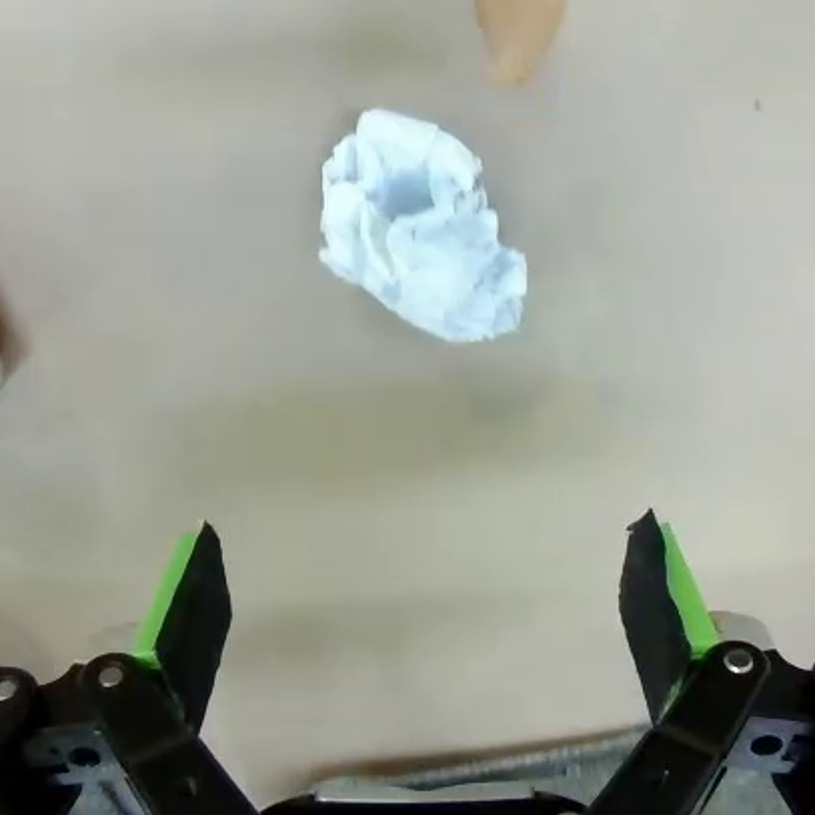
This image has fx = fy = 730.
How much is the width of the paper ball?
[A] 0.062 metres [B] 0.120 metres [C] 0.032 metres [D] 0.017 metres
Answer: [A] 0.062 metres
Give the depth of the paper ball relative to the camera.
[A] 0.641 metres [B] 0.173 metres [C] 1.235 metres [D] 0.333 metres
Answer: [B] 0.173 metres
